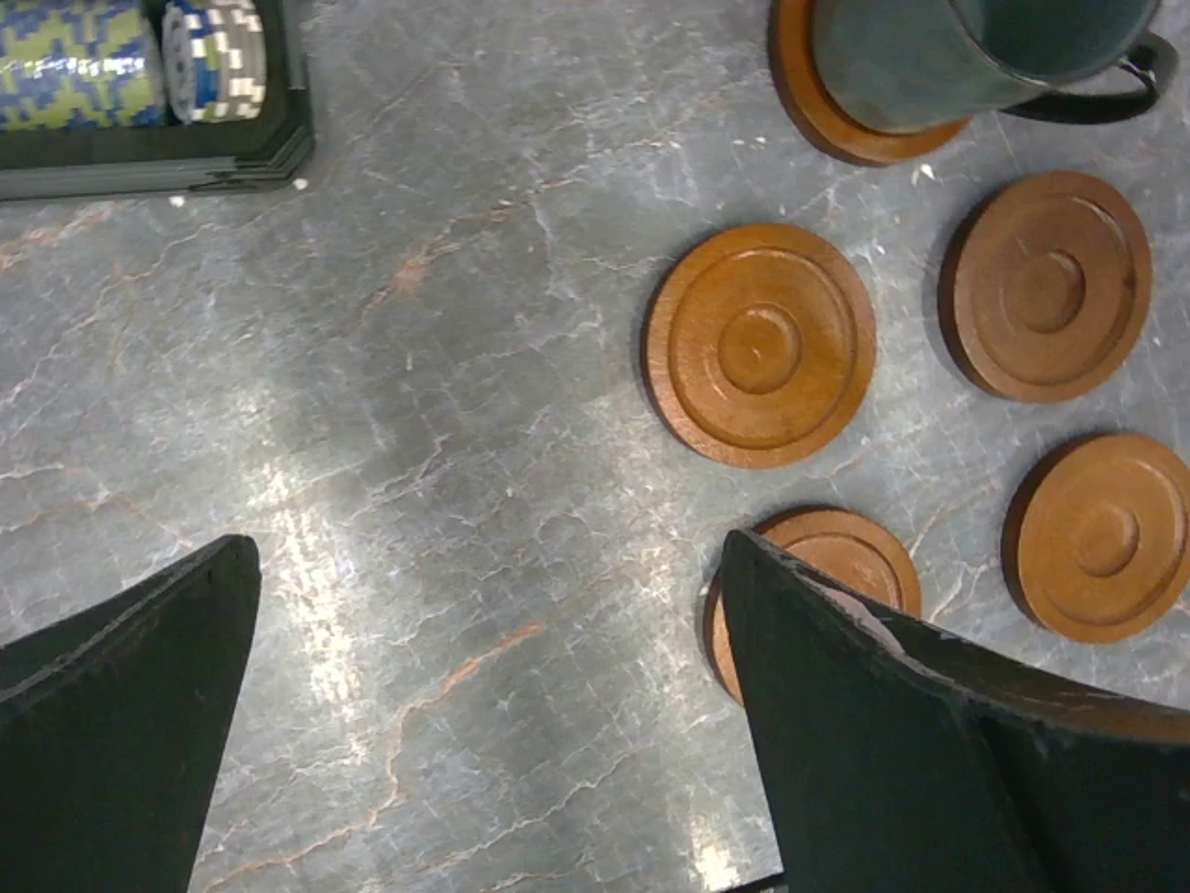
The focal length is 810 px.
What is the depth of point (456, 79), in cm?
33.2
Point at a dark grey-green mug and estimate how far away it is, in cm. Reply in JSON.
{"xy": [925, 60], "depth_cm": 28.9}
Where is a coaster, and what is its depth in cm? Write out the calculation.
Pixel: (1044, 279)
Opposite edges: (1045, 173), (1045, 400)
Size in pixels = 400 − 173 = 227 px
Actual size ≈ 10.7 cm
Depth = focal length × actual size ÷ size in pixels = 810 × 10.7 ÷ 227 = 38.2 cm
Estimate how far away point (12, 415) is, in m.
0.32
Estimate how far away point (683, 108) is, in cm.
35.0
